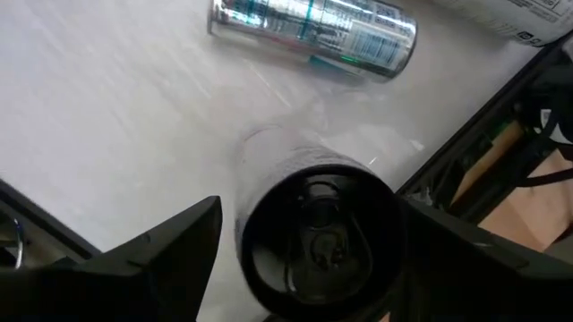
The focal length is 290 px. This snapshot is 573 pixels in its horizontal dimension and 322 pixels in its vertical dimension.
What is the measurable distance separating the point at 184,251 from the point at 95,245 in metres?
0.208

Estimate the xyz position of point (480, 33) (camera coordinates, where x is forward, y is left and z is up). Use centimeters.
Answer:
(24.3, -16.6, 10.8)

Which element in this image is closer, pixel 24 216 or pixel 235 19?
pixel 235 19

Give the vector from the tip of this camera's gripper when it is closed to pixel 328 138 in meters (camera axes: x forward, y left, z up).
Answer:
(0.132, -0.026, 0.038)

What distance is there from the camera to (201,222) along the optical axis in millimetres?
83

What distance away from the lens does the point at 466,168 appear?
24.4 centimetres

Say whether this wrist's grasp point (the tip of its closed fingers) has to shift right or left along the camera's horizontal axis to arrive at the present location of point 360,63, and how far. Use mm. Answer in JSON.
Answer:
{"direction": "right", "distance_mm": 41}

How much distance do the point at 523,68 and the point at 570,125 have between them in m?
0.060

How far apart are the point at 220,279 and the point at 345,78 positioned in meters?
0.199

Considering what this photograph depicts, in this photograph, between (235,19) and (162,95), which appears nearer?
(235,19)

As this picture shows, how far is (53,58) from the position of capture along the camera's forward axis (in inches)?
7.95

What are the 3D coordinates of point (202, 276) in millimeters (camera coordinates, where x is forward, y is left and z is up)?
(86, 24, -34)

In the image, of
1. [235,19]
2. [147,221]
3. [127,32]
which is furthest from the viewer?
[147,221]

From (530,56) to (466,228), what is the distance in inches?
10.56

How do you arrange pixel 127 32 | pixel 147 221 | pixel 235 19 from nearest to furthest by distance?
1. pixel 235 19
2. pixel 127 32
3. pixel 147 221

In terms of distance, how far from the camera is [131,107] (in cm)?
21.5

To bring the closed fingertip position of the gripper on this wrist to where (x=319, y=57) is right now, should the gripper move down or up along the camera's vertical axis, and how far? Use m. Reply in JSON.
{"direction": "up", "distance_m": 0.088}

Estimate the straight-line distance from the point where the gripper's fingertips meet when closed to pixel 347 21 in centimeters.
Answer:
13.1

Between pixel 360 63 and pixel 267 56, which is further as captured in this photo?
pixel 267 56

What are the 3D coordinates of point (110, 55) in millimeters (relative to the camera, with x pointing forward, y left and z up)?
(206, 124, 76)

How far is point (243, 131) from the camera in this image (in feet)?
0.756

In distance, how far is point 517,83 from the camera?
246 mm

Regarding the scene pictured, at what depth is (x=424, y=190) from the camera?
0.795 ft

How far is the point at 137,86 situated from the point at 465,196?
0.294m

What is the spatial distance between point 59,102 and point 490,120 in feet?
1.123

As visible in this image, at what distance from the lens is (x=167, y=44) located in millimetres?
211

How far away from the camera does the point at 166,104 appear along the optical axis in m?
0.218
